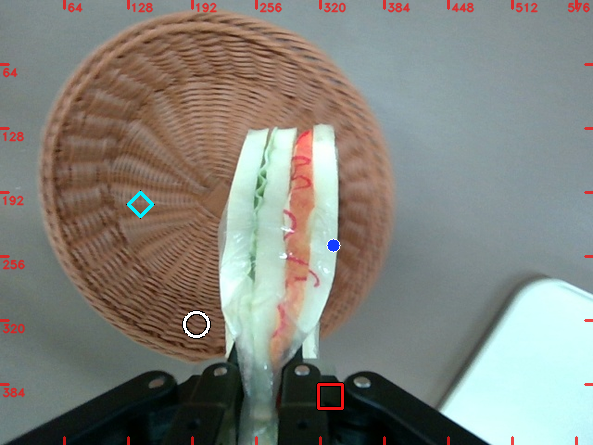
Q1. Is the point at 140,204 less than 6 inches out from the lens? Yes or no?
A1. No.

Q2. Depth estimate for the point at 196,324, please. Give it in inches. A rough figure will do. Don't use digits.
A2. Fourteen inches.

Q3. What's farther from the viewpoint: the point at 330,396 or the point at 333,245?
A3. The point at 333,245.

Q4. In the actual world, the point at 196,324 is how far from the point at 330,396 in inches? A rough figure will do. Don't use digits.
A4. Ten inches.

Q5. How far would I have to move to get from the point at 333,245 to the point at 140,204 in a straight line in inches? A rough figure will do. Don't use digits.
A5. Ten inches.

